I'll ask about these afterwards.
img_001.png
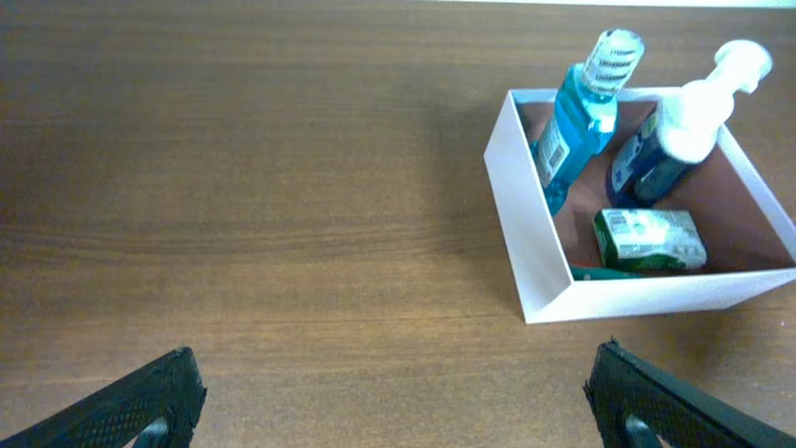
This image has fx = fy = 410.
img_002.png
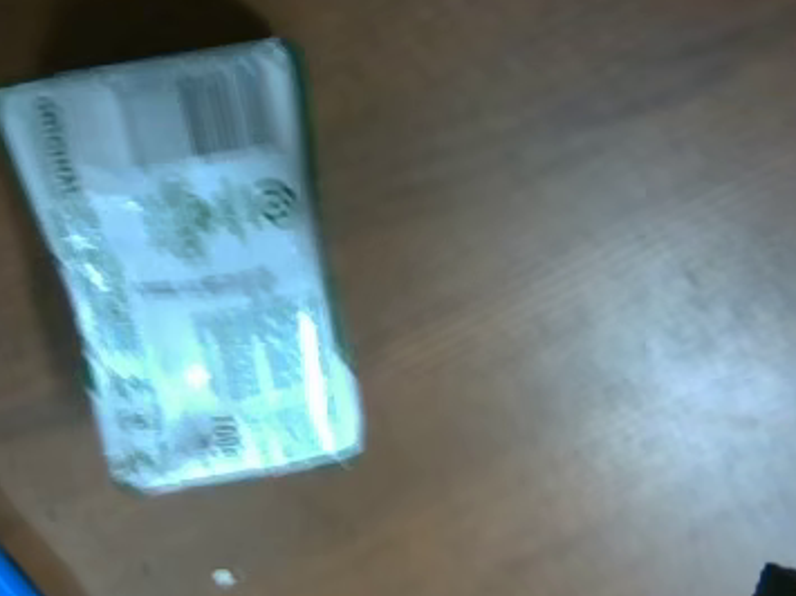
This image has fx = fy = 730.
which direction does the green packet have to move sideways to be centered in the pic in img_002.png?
Right.
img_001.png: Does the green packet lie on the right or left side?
Right.
